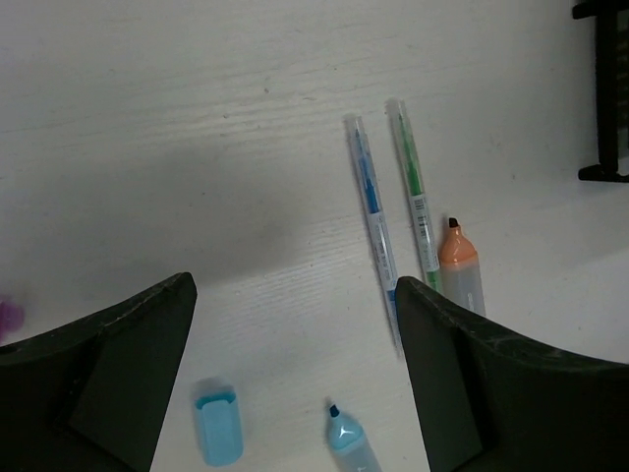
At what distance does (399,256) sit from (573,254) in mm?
137

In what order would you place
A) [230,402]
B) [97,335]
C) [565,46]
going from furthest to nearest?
[565,46], [230,402], [97,335]

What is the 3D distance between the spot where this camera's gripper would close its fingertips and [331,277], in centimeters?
8.2

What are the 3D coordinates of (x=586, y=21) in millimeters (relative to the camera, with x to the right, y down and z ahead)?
(172, -135, 236)

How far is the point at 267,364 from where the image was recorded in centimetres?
22.9

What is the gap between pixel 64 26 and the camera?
0.171 meters

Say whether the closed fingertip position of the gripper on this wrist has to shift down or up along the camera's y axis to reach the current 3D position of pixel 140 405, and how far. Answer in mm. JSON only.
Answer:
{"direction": "down", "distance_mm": 28}

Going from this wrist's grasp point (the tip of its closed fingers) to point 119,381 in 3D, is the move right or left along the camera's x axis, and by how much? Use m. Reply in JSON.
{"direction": "left", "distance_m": 0.040}

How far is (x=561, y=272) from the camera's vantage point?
27.2cm

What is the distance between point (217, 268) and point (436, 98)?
15.8 cm

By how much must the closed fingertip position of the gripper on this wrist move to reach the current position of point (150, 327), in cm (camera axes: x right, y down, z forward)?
(-3.9, 0.8, -4.1)

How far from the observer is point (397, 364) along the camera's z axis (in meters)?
0.253

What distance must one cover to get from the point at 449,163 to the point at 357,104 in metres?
0.068

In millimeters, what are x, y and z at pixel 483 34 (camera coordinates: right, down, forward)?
(102, -119, 221)

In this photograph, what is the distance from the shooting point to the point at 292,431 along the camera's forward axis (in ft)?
0.797

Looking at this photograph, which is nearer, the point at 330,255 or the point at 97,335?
the point at 97,335

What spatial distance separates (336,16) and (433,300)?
6.34 inches

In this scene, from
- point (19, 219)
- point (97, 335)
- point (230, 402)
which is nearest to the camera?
point (97, 335)

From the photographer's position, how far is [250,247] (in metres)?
0.212

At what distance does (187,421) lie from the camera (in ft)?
0.734

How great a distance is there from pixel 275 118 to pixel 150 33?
7.0cm

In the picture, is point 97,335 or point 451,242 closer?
point 97,335

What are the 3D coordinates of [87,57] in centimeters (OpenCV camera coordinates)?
(-10.1, -8.4, 17.5)

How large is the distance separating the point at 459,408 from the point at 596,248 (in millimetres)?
261

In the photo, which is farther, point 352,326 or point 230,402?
point 352,326

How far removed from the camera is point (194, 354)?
0.217 meters

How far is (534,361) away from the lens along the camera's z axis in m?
0.066
